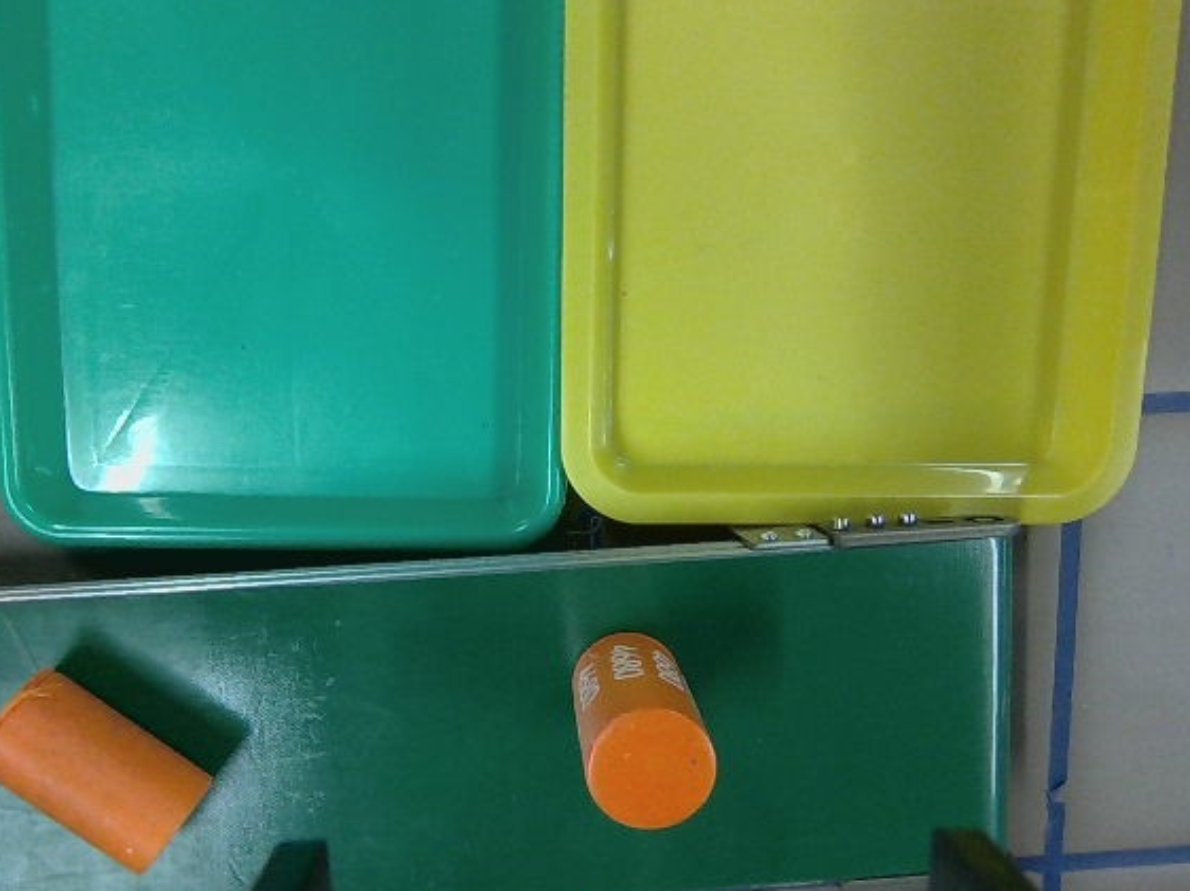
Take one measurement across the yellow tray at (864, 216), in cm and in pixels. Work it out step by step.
Actual size ≈ 26.2 cm
Edges: (566, 258), (1155, 258)
Apparent size = 1155 - 566 = 589 px
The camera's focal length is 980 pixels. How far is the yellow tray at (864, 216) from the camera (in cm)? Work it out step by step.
Distance = focal length * actual size / apparent size = 980 * 26.2 / 589 = 43.6 cm
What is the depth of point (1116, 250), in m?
0.440
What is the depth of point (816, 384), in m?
0.467
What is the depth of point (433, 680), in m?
0.413
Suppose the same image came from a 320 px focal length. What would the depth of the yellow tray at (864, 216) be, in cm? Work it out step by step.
Distance = focal length * actual size / apparent size = 320 * 26.2 / 589 = 14.2 cm
